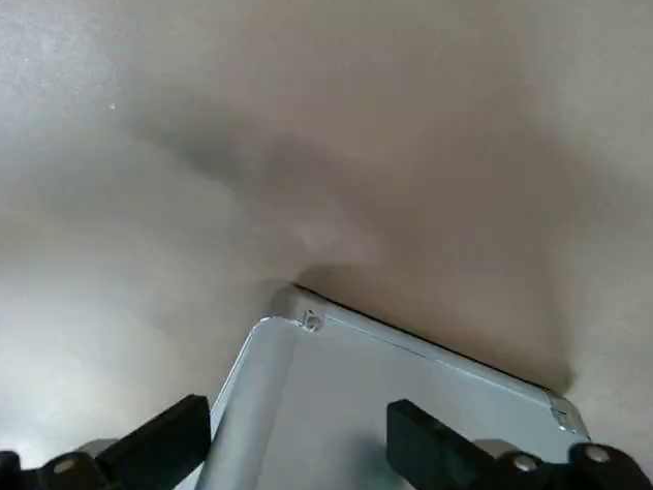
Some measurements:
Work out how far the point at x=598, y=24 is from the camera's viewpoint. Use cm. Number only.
10
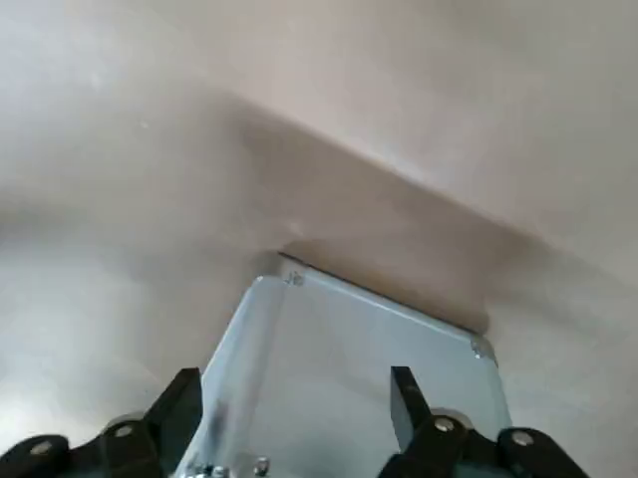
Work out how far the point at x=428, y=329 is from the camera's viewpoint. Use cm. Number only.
23
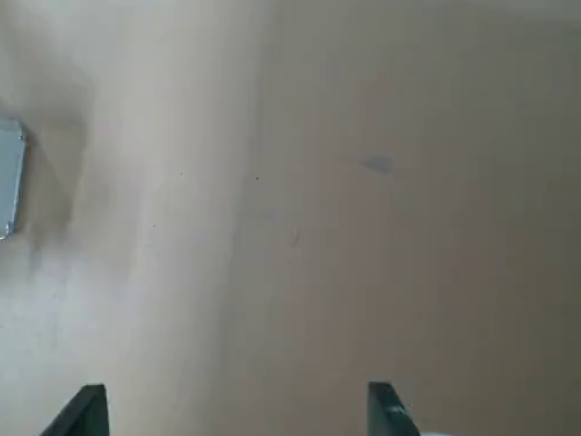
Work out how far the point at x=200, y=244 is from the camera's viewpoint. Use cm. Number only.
61
